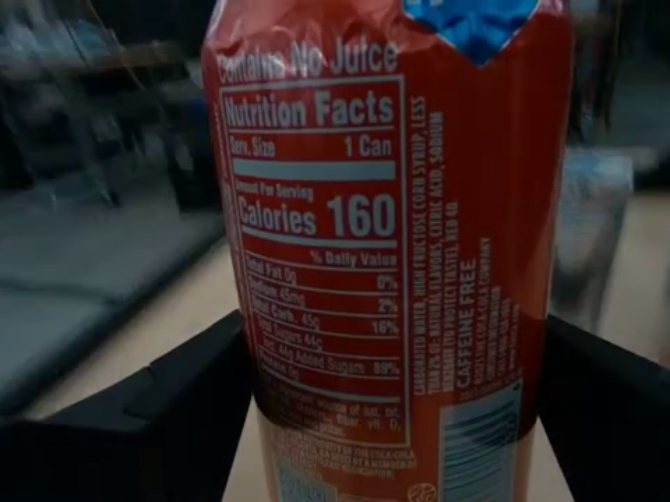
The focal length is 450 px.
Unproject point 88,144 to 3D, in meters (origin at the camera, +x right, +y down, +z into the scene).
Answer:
(-1.749, -0.759, 3.256)

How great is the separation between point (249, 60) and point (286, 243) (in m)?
0.028

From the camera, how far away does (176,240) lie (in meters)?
2.671

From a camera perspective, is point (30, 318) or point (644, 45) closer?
point (30, 318)

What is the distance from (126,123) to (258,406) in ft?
13.159

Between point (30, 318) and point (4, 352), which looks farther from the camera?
point (30, 318)

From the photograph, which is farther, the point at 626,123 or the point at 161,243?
the point at 626,123

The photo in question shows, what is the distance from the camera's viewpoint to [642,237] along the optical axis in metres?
0.465

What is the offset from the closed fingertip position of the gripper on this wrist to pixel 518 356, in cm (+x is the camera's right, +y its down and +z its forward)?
(1.9, -0.1, -2.9)

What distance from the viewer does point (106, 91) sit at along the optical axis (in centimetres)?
347.1

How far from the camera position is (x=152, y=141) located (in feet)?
12.273

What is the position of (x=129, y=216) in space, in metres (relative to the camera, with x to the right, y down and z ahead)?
(-1.377, -0.229, 3.066)

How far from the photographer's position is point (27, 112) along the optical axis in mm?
3303

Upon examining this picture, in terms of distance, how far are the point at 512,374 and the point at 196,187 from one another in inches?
120.40

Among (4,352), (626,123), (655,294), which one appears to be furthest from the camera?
(626,123)

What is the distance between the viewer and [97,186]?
330.7 cm

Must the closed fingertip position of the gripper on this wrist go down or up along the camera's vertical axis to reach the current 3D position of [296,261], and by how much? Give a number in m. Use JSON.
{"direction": "up", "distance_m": 0.018}

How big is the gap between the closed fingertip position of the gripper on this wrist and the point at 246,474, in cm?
14.4

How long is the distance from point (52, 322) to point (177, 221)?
1091mm

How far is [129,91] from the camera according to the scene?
11.689 ft

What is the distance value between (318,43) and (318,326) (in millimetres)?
43

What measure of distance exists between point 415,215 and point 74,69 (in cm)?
368.8

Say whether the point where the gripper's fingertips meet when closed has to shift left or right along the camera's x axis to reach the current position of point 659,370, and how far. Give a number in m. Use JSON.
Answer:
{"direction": "right", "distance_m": 0.040}

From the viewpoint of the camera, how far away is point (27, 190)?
3.441 m

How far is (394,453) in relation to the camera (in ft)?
0.263

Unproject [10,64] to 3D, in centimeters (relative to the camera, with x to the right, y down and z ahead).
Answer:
(-215.2, -123.7, 305.2)

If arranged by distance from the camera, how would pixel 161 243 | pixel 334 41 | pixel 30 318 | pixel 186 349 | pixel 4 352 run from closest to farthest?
1. pixel 334 41
2. pixel 186 349
3. pixel 4 352
4. pixel 30 318
5. pixel 161 243
